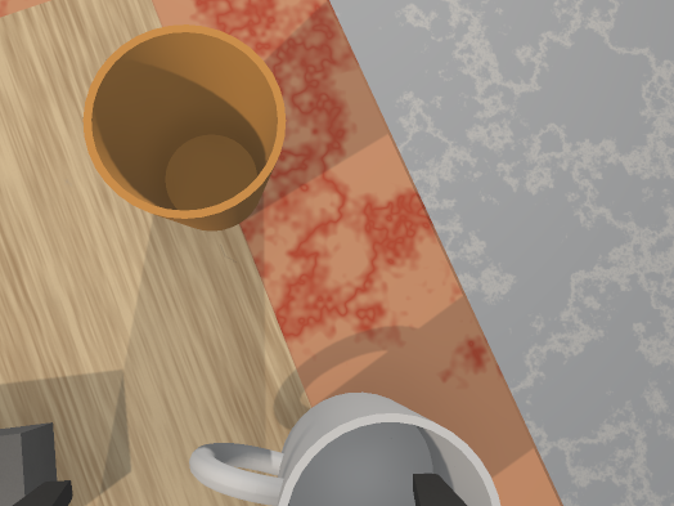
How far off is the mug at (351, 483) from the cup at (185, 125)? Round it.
7 inches
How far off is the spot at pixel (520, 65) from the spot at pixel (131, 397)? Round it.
47 inches
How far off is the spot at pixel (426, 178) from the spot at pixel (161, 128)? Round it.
40 inches
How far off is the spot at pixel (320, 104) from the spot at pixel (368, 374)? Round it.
5 inches
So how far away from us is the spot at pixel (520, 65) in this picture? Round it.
I'd say 53 inches.
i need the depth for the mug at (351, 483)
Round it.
Looks like 13 inches.
